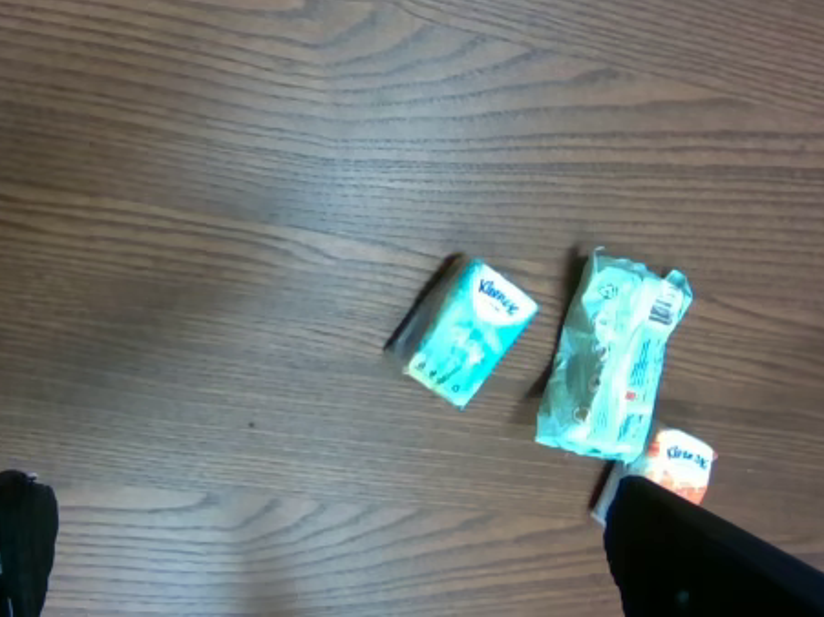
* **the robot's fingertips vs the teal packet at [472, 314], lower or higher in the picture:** lower
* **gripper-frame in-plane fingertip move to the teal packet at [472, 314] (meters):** 0.08 right, 0.08 down
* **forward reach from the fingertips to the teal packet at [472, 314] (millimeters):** 214
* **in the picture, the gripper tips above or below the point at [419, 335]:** below
